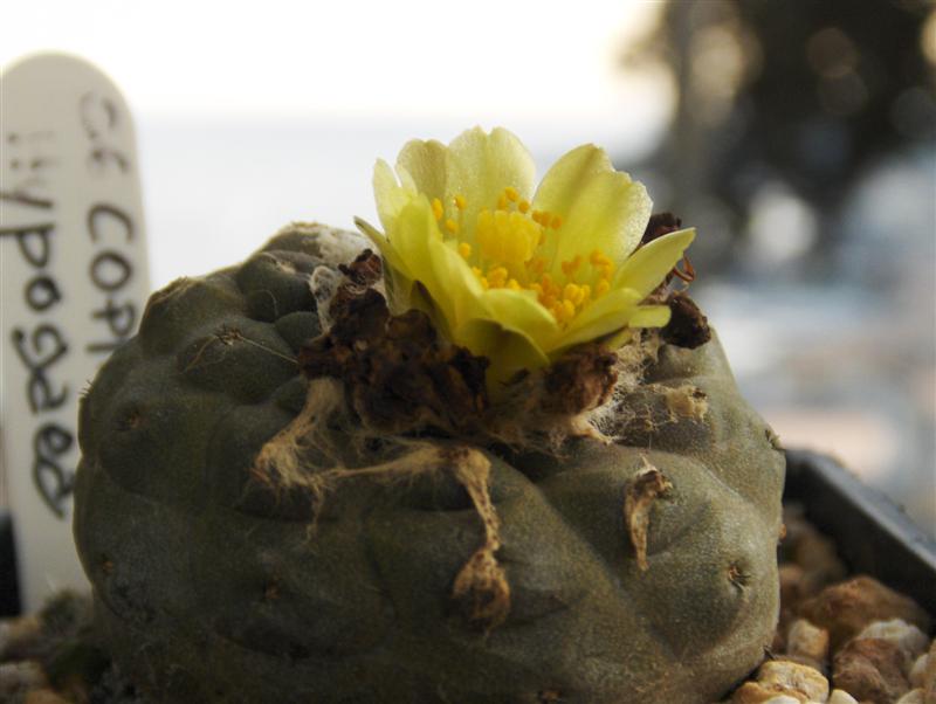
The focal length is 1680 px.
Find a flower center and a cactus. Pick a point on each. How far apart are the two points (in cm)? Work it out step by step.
Flower center: pixel (525, 257), depth ≈ 13.5 cm
Cactus: pixel (414, 542), depth ≈ 12.5 cm
Offset in the image plane ≈ 2.3 cm
Depth offset = 13.5 − 12.5 = 1.0 cm
Distance = √(offset in the image plane² + depth offset²) = √(2.3² + 1.0²) = 2.5 cm
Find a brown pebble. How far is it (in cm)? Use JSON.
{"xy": [859, 608], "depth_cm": 16.4}
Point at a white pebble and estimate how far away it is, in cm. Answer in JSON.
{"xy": [897, 635], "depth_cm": 15.8}
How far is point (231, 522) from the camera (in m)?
0.128
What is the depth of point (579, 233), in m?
0.139
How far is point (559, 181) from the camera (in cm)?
14.0
